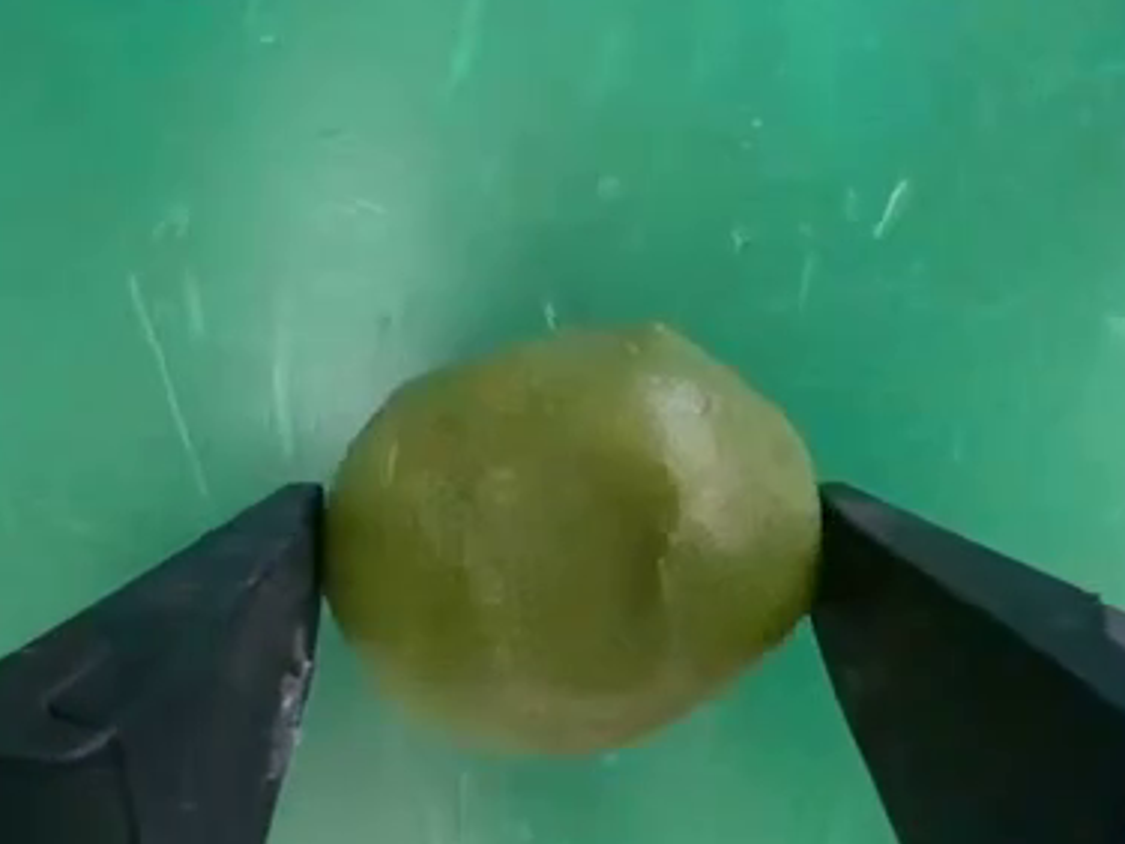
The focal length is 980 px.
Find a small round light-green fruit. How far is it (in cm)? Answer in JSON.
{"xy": [572, 534], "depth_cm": 9.2}
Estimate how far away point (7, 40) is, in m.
0.135
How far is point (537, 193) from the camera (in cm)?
13.3
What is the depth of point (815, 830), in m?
0.129
